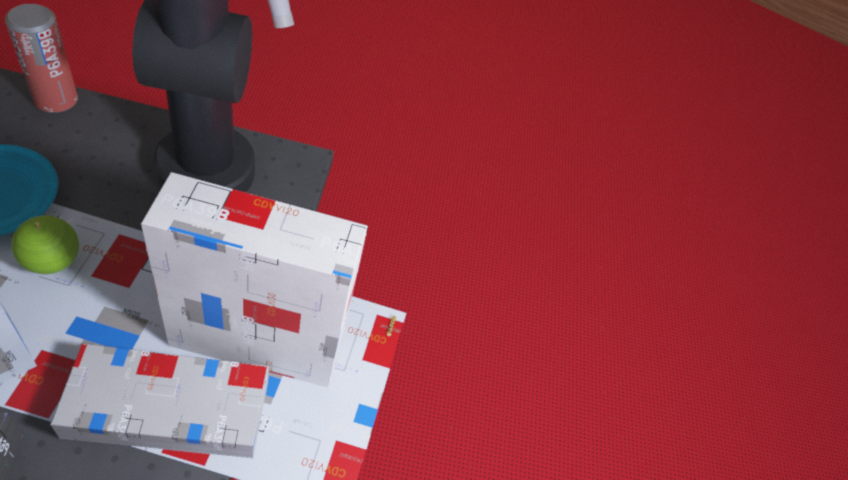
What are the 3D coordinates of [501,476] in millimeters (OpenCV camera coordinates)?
(155, 474, 1343)

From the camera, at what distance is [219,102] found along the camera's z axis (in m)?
0.743

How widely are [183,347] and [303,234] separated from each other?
0.244m

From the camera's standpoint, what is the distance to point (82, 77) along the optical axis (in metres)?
1.741

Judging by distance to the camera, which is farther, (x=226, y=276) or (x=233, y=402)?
(x=233, y=402)

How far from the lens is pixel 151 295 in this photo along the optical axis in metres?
0.754

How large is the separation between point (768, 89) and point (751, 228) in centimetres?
70.8

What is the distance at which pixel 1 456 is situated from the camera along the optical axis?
604mm

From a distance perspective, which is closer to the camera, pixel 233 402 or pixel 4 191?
pixel 233 402

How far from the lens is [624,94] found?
2.160 m

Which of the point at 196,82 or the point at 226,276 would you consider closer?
the point at 226,276

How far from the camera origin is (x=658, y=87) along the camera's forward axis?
2.219 m

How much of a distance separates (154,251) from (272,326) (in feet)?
0.433

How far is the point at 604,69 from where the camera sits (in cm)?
221.8

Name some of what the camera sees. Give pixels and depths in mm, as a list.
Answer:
- box (162, 401): 650 mm

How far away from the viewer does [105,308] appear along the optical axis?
73.4cm

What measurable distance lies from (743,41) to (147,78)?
2.399 meters

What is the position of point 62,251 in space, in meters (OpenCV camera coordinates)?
(-0.386, 0.012, 0.716)
